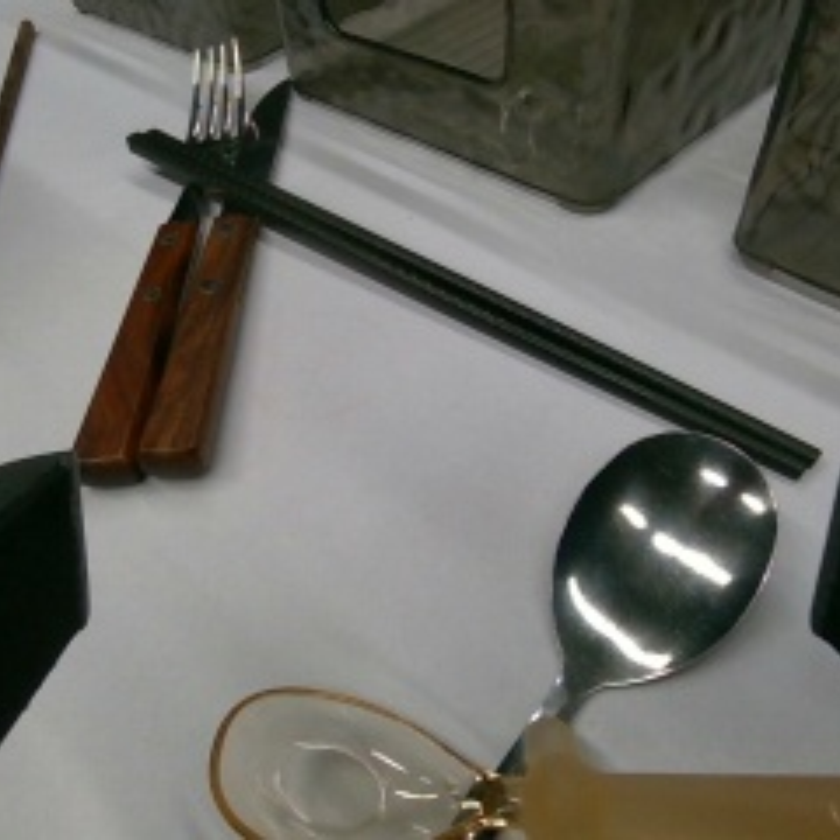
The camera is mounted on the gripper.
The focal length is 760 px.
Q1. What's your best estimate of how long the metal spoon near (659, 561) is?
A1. About 0.054m.

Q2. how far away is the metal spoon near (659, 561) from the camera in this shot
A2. The depth is 0.140m.

